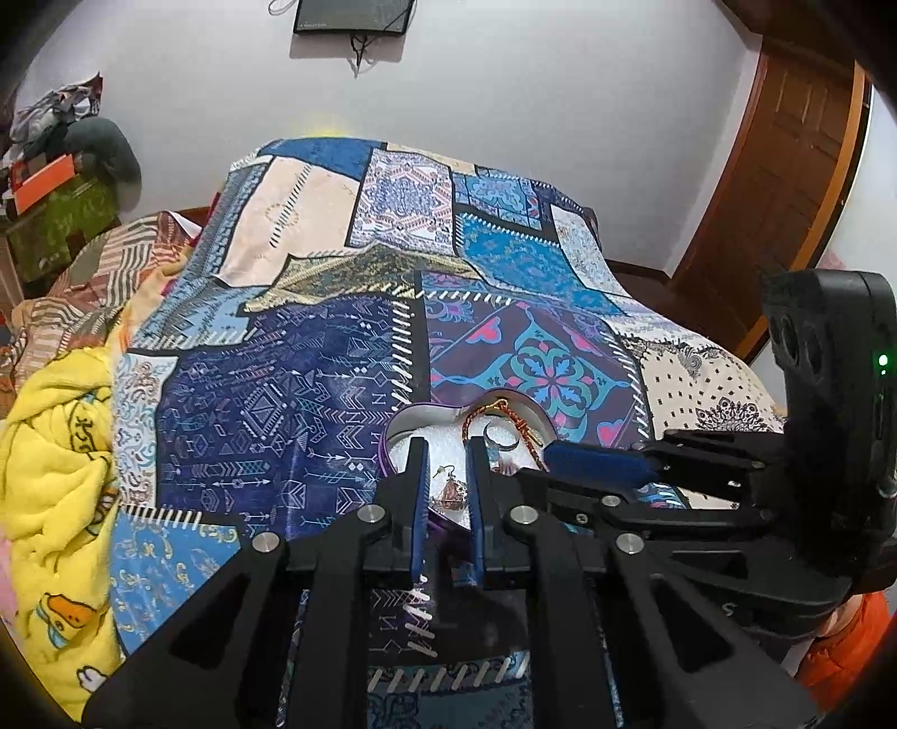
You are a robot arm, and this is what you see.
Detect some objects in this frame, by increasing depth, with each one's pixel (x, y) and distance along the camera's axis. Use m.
purple heart-shaped box: [447, 533], 0.146 m
dangling earring: [453, 496], 0.157 m

